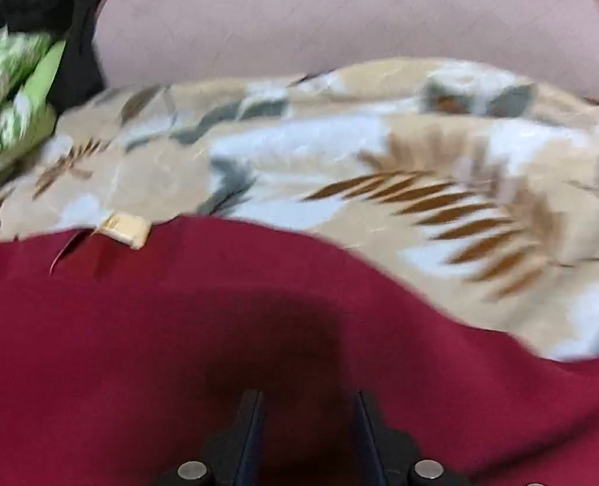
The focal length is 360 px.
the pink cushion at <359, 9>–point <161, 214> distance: 27.4 cm
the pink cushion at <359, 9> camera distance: 31.1 cm
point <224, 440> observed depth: 8.1 cm
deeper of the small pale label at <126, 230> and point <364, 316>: The small pale label at <126, 230>
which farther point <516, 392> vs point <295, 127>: Point <295, 127>
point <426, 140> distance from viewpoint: 24.7 cm
